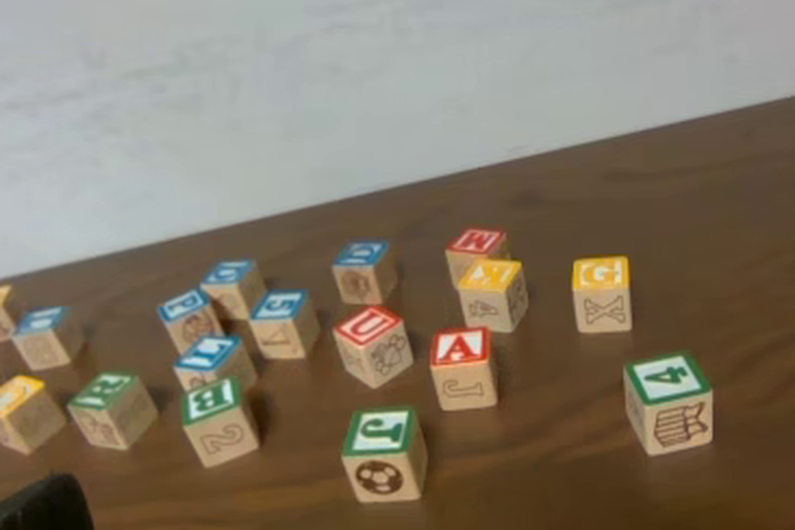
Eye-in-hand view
<question>Nearer to camera: the cube at pixel (x=218, y=422), or the block at pixel (x=667, y=385)? Answer in JSON.</question>
<answer>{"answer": "block"}</answer>
<question>What's the grasp width for the cube at pixel (x=218, y=422), in centimeters? Answer in JSON.</question>
<answer>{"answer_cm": 3.2}</answer>
